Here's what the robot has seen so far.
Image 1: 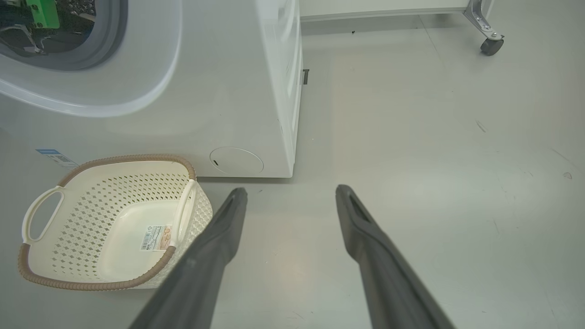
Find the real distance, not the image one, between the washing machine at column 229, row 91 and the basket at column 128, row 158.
27.7 centimeters
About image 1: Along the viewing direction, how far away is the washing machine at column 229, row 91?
30.8 centimeters
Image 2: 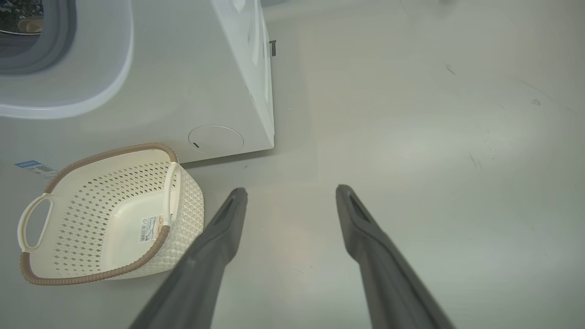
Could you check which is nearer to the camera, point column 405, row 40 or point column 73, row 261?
Point column 73, row 261
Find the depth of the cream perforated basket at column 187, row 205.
39.7 centimeters
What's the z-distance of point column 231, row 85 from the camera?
34.2 centimeters
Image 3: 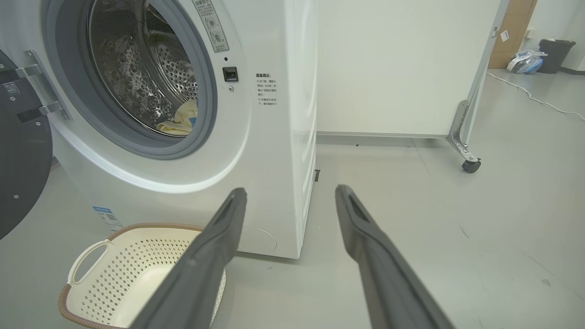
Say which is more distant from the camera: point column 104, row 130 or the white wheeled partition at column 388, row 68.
The white wheeled partition at column 388, row 68
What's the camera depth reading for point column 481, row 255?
58.4 centimeters
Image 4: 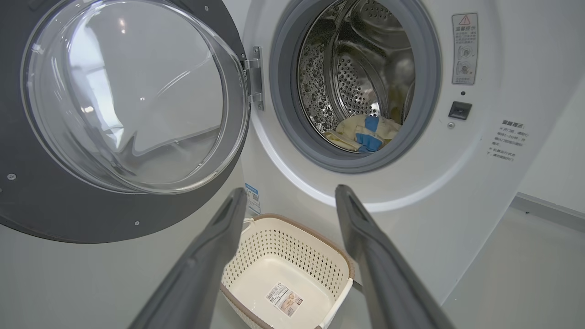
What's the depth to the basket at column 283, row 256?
62.7 centimeters
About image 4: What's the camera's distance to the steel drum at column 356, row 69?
70.5 centimeters
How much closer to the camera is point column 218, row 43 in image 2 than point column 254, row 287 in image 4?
28.4 centimeters
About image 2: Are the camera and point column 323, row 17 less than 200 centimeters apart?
Yep
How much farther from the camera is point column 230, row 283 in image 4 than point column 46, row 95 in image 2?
21.6 centimeters
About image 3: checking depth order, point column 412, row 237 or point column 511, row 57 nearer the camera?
Point column 412, row 237
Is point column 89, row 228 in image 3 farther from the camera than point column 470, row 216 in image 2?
Yep
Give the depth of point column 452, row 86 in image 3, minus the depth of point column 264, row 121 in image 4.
32.6 centimeters
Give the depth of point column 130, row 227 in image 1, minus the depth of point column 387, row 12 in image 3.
-28.5 centimeters
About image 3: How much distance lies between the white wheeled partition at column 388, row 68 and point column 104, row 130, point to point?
93.3 centimeters
